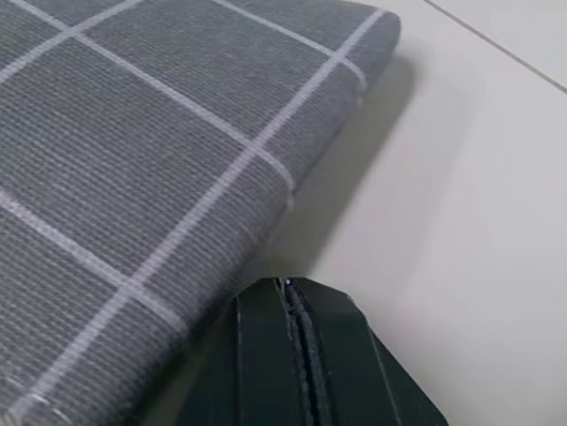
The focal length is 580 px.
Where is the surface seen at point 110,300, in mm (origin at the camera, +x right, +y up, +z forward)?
(-22, -11, 71)

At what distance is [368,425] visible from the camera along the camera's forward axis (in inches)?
2.40

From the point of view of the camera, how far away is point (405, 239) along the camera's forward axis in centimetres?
12.1

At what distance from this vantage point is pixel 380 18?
13.5 centimetres

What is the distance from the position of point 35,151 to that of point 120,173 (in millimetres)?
13

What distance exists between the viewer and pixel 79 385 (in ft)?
0.209

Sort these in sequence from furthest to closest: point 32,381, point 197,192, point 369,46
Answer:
point 369,46
point 197,192
point 32,381

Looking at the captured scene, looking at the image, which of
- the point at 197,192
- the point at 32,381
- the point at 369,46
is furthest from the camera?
the point at 369,46

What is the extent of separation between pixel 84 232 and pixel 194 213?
0.053ft

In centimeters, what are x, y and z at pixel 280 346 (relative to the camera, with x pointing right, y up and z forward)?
(0.0, -1.6, 6.9)

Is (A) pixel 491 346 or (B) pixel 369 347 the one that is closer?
(B) pixel 369 347

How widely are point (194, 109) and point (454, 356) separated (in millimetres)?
63

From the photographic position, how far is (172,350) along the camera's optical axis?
0.237ft

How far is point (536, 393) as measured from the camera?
0.101 meters

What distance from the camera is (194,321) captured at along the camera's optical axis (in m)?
0.076

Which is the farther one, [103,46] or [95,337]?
[103,46]

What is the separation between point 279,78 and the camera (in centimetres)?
11.1

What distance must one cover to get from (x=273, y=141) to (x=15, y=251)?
46 mm

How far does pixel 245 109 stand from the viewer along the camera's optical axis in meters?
0.103

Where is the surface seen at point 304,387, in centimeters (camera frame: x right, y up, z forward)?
(0.2, -2.0, 6.5)

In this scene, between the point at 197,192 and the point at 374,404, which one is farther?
the point at 197,192

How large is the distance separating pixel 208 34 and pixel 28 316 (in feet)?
0.229
